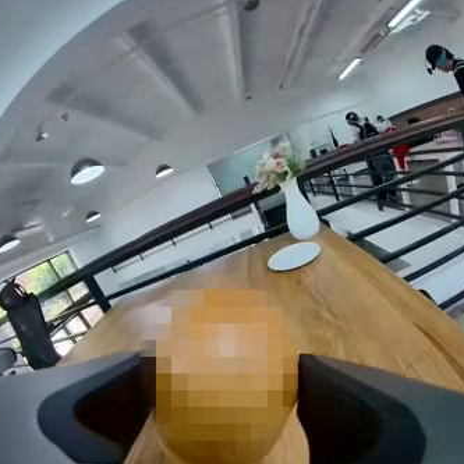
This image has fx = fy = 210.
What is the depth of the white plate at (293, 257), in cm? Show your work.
Physical size ≈ 15.4 cm
Edge pixels: (267, 265), (319, 248)
Apparent size = √((319 − 267)² + (265 − 248)²) = 55 px
Depth = focal length × physical size / apparent size = 210 × 15.4 / 55 = 58.8 cm
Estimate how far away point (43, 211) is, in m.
4.832
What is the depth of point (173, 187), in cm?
683.3
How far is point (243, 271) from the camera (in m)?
0.668
